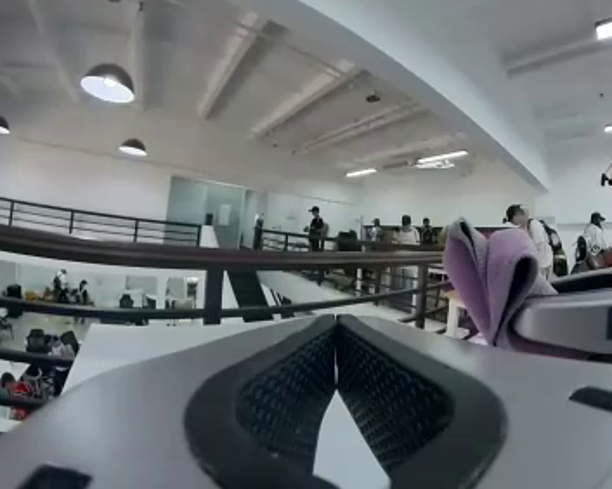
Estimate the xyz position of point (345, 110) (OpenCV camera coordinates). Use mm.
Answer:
(789, -2716, 4812)

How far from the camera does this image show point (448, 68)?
1.698 metres

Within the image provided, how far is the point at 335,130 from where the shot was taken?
5755 millimetres

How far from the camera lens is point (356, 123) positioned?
5.176m

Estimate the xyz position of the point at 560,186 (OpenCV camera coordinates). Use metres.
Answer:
(5.170, -0.946, 3.863)

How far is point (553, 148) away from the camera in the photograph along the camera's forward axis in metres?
3.921

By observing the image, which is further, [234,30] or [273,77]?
[273,77]

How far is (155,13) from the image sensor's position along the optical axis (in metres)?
2.478

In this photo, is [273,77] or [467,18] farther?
[273,77]

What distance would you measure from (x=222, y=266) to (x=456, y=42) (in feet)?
9.214

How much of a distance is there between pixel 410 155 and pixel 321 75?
3.000 meters

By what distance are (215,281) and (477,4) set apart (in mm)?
3625

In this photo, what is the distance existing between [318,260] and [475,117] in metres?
2.120

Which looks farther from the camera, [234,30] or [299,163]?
[299,163]

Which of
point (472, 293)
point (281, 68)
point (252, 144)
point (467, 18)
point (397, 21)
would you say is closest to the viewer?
point (472, 293)

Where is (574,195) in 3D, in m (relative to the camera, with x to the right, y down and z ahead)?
(5.318, -0.723, 3.654)

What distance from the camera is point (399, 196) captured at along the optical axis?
6.394 metres

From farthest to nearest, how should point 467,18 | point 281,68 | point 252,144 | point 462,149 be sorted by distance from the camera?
point 252,144
point 462,149
point 281,68
point 467,18

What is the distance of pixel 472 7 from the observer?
6.086 feet

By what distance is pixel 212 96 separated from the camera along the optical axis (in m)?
4.722

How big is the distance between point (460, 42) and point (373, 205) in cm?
513.3

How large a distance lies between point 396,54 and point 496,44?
8.376 ft

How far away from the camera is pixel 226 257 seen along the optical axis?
951 mm
